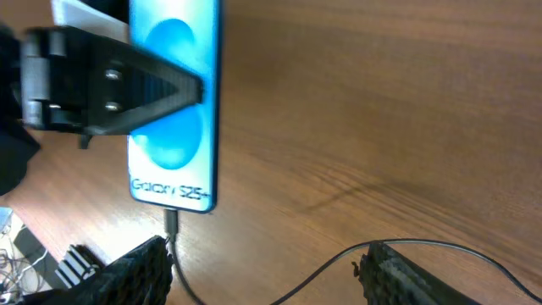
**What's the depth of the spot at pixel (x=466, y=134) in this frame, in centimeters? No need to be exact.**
36 centimeters

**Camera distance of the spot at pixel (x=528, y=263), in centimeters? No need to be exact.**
30 centimeters

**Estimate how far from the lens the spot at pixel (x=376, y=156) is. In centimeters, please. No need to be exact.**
40 centimeters

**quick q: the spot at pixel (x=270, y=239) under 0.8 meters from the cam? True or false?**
True

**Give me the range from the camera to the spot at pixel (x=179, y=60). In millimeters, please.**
182 millimeters

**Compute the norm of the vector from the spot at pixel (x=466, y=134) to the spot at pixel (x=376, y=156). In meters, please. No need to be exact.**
0.12 meters

